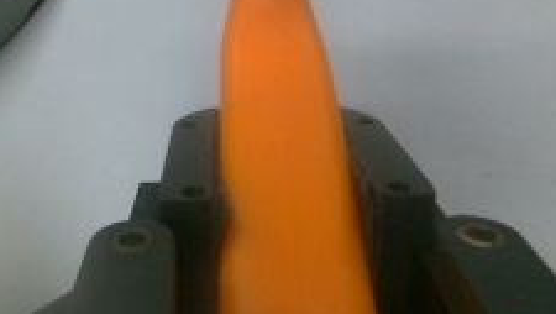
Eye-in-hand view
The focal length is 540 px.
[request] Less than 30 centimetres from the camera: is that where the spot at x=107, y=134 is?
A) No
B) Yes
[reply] B
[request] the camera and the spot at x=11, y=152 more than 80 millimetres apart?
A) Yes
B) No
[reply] A
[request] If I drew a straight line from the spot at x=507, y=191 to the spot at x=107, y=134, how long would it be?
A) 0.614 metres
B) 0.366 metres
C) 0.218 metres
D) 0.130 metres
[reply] D
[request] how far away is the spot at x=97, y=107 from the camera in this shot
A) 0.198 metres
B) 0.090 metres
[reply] A
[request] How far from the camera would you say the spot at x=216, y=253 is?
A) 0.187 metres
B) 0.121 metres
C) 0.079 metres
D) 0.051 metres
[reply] C
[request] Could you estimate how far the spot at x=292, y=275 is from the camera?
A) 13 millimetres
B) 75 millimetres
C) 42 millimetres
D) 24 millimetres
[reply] B
